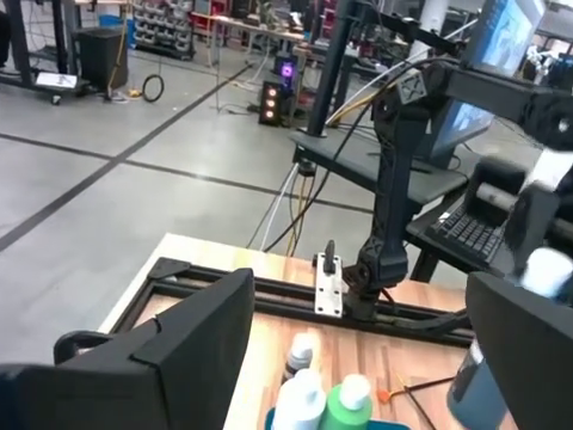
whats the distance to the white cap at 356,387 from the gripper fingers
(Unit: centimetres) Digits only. 32.3
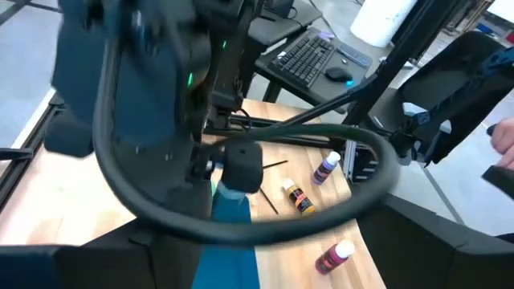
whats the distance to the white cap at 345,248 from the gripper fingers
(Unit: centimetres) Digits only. 41.6
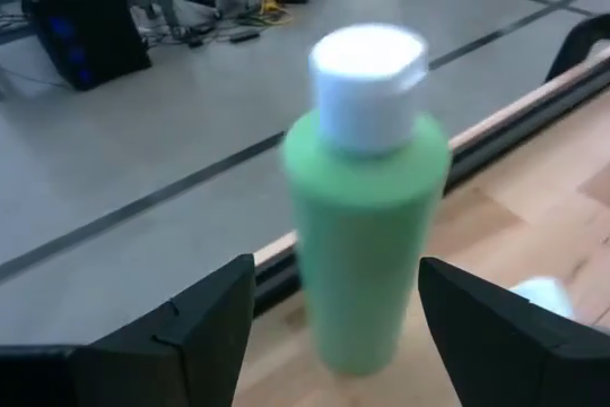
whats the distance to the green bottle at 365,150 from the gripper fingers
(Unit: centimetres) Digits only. 3.7
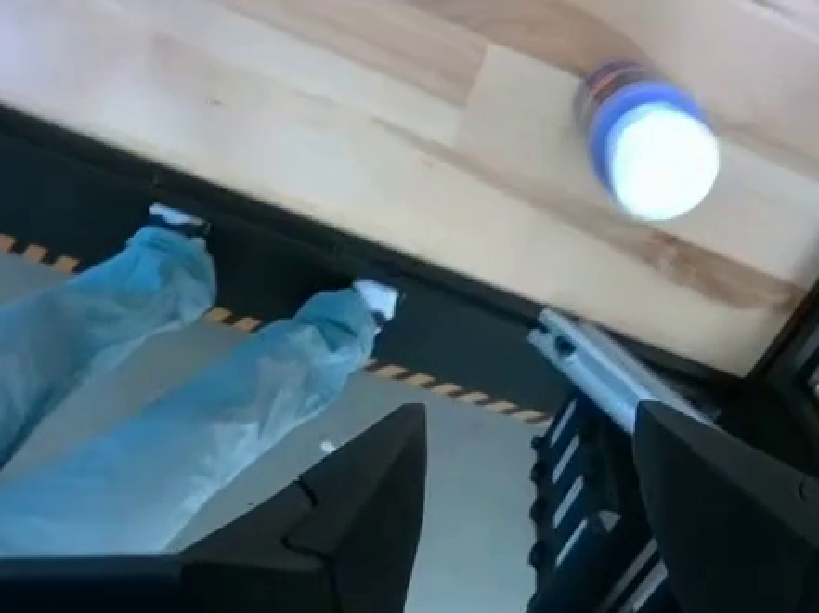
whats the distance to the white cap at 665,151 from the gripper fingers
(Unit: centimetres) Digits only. 7.6
